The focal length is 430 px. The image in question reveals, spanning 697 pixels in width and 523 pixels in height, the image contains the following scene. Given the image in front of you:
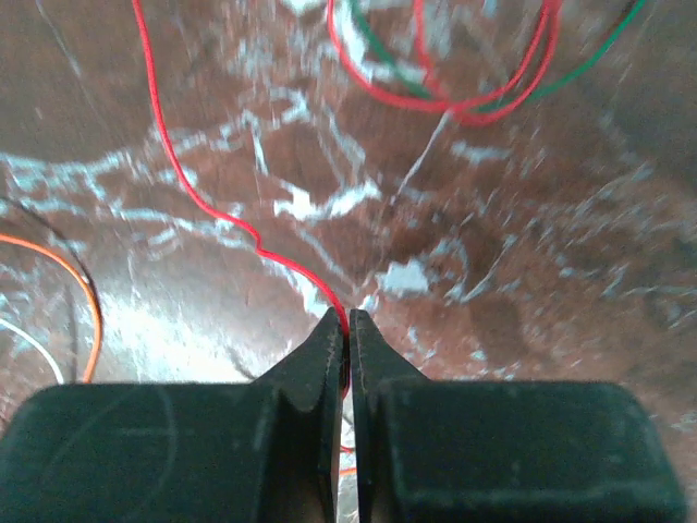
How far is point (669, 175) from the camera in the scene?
0.532 feet

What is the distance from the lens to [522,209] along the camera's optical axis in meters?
0.17

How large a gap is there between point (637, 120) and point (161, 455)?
18.8cm

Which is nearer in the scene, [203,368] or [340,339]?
[340,339]

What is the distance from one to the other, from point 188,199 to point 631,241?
17.7cm

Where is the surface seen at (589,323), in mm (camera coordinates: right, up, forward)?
(98, -24, 175)

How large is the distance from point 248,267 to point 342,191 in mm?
49

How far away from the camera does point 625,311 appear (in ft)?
0.57

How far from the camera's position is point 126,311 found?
0.593 ft

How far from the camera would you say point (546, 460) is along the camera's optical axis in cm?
3.3

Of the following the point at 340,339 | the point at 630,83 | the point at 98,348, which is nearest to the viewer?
the point at 340,339

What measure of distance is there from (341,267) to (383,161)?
0.147 feet

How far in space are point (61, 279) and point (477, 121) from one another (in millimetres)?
181

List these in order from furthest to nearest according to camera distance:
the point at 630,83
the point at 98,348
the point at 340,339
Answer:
the point at 98,348
the point at 630,83
the point at 340,339

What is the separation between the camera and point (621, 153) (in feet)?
0.53

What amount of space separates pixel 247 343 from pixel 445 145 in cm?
11.4

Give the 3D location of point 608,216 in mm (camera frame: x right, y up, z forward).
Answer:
(101, 19, 166)

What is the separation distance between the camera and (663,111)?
158 mm

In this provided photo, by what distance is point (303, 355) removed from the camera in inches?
3.94

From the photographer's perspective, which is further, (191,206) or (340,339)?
(191,206)

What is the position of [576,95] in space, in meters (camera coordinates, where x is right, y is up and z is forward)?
(0.084, 0.063, 0.158)

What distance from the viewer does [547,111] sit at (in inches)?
6.27
